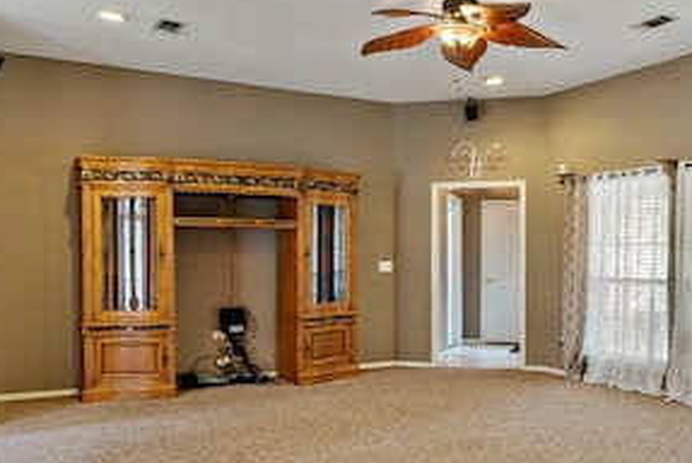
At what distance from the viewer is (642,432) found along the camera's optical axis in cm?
452

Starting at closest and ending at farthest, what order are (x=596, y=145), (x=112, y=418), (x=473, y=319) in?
(x=112, y=418), (x=596, y=145), (x=473, y=319)

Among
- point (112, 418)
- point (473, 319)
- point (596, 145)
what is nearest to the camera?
point (112, 418)

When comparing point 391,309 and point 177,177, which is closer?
point 177,177

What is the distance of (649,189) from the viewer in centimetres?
586

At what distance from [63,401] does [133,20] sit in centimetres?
309

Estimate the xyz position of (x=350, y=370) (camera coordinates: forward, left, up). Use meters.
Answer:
(6.99, -0.08, -1.38)

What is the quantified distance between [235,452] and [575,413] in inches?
99.0

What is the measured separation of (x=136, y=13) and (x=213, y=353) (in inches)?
126

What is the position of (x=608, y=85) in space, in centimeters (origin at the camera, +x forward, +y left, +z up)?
(642, -248, 136)

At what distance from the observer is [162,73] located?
6.83 m

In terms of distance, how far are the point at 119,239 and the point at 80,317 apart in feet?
2.41

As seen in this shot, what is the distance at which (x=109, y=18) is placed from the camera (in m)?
5.33

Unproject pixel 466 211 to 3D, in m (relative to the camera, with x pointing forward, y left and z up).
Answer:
(9.83, -1.73, 0.28)

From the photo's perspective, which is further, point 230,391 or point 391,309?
point 391,309

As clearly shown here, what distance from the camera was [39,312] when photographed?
20.9ft

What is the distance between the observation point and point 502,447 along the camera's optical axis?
14.2 feet

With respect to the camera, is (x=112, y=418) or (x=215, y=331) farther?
(x=215, y=331)

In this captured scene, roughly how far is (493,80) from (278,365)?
11.4ft

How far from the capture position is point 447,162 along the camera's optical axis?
24.8 ft

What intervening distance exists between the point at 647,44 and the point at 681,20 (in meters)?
0.59

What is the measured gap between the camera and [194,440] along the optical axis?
475 cm

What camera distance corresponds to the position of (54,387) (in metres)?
6.40
